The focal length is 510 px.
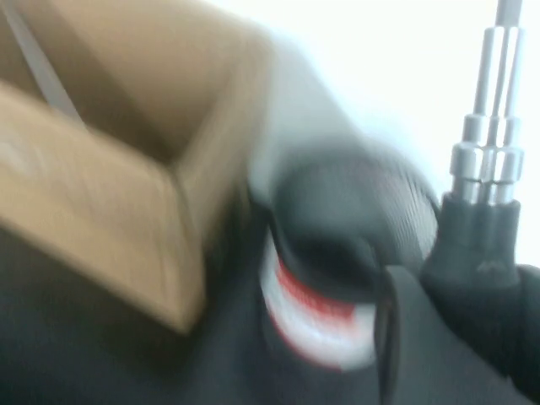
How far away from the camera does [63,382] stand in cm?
29.9

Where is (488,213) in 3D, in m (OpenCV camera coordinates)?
(0.048, 0.001, 0.108)

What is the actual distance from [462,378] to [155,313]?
283 mm

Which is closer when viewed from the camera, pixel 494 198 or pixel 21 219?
pixel 494 198

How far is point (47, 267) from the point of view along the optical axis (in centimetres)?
34.2

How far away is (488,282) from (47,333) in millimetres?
281

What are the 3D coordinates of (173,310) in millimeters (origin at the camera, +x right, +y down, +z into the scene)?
(-57, 66, 325)

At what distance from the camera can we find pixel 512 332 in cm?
10.7

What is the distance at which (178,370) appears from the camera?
1.032 feet

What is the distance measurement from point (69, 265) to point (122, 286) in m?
0.042

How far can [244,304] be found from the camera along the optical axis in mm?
347

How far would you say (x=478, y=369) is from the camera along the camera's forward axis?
2.93 inches

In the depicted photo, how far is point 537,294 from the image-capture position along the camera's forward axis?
0.335 feet

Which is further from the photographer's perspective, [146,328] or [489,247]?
[146,328]

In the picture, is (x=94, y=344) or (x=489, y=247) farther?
(x=94, y=344)

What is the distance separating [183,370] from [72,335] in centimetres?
7.2

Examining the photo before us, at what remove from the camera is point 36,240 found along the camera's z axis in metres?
0.351

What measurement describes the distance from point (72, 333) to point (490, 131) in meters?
0.284

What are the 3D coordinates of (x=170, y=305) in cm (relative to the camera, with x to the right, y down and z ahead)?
(-5.9, 6.2, 32.3)

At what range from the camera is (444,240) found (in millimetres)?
114
